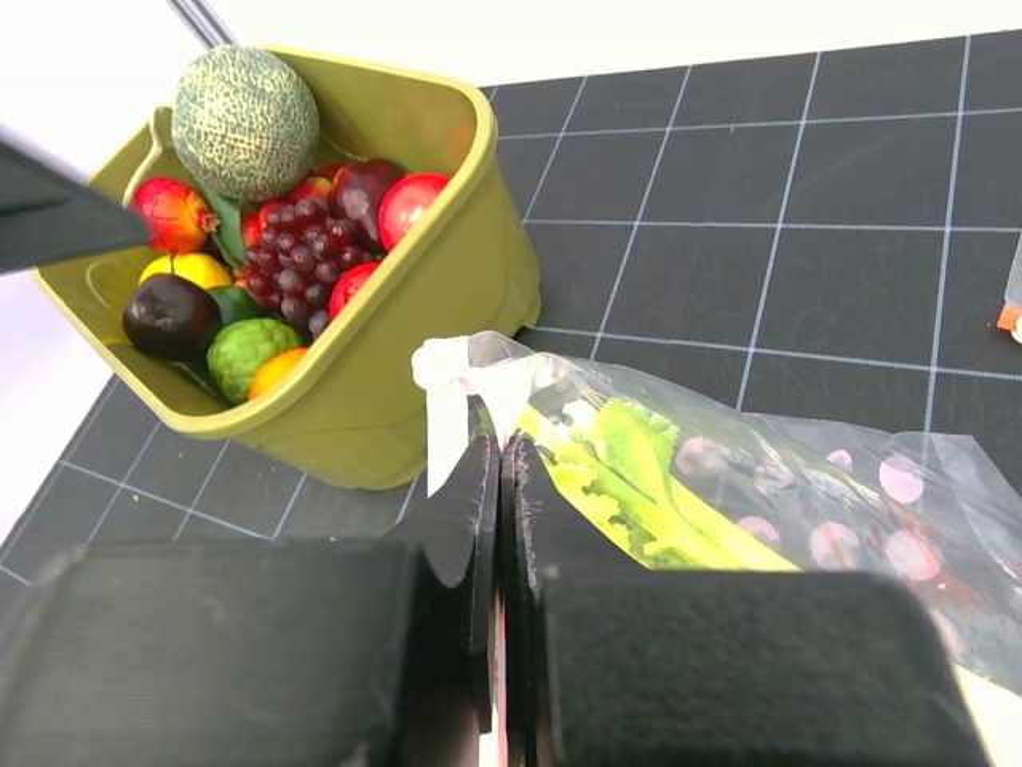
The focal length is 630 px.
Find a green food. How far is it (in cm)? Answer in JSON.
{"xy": [246, 344], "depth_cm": 46.8}
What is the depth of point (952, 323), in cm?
37.6
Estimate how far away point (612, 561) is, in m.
0.078
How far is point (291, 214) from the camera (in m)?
0.502
